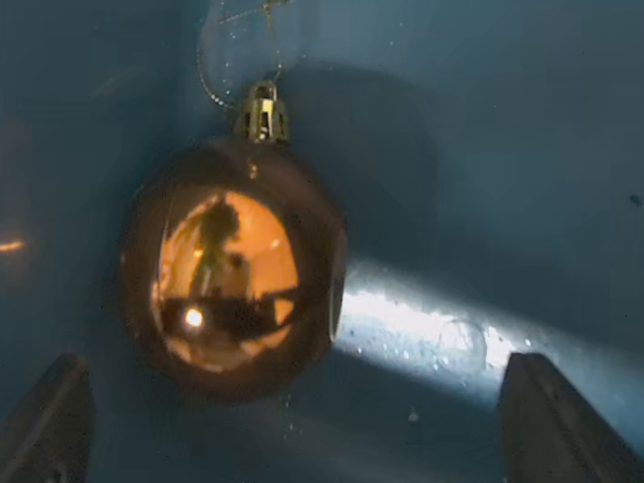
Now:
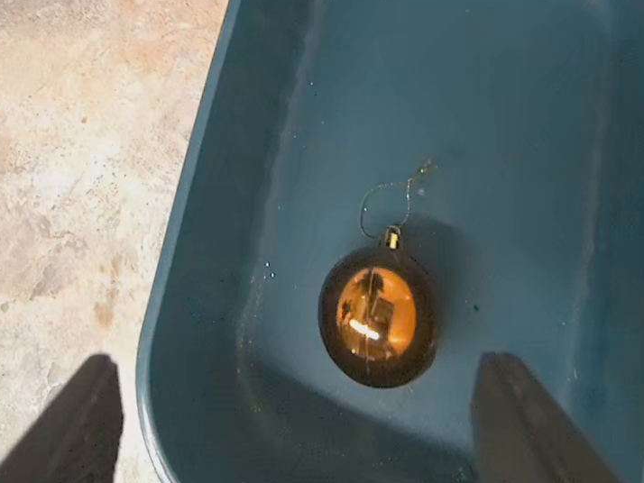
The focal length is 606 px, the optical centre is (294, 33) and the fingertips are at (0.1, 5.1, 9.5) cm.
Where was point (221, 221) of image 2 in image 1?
[96, 74]
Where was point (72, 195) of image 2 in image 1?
out of view
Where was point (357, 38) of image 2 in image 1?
out of view
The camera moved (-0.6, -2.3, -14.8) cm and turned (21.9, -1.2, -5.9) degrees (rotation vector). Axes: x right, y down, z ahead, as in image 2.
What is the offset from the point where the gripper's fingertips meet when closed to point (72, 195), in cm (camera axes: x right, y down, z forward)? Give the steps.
Same point in image 1: out of view, so can't triangulate
Depth by eye ≈ 32.2 cm
Right of the camera ≈ -11.8 cm
Down from the camera ≈ 7.9 cm
Offset = (right, down, depth) - fingertips = (-11.8, 7.9, 32.2) - (0.1, 5.1, 9.5) = (-11.9, 2.8, 22.7) cm
Between the fingers? no
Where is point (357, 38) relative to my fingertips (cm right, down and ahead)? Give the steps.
Same point in image 1: out of view, so can't triangulate
Depth by eye ≈ 29.7 cm
Right of the camera = (x - centre x) * depth / focal length = (357 - 294) * 29.7 / 606 = 3.1 cm
Down from the camera = (y - centre y) * depth / focal length = (38 - 33) * 29.7 / 606 = 0.2 cm
Offset = (right, down, depth) - fingertips = (3.1, 0.2, 29.7) - (0.1, 5.1, 9.5) = (3.0, -4.9, 20.2) cm
Between the fingers? no
